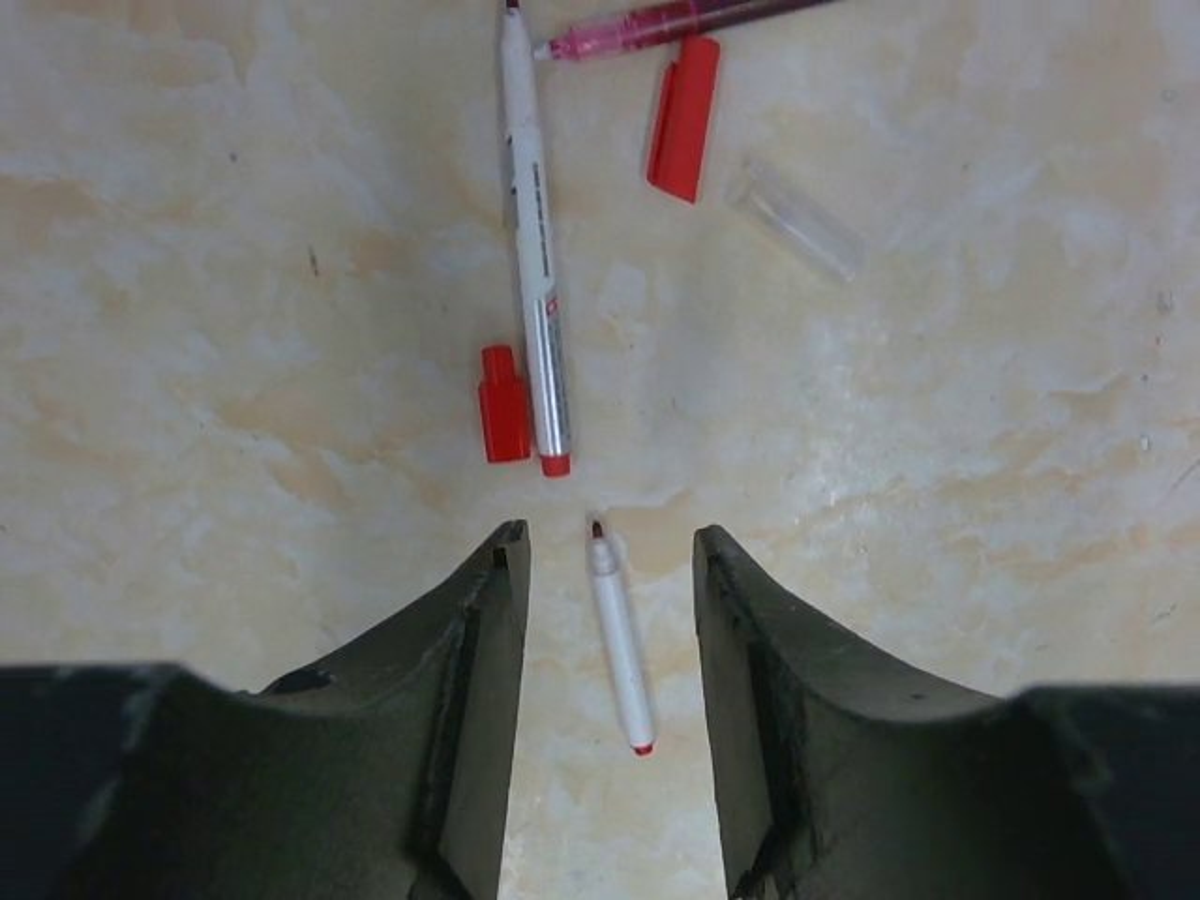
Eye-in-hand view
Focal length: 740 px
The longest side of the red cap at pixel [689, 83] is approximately 40 mm.
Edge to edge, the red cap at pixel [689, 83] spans 14 mm.
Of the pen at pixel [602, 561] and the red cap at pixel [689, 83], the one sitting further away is the pen.
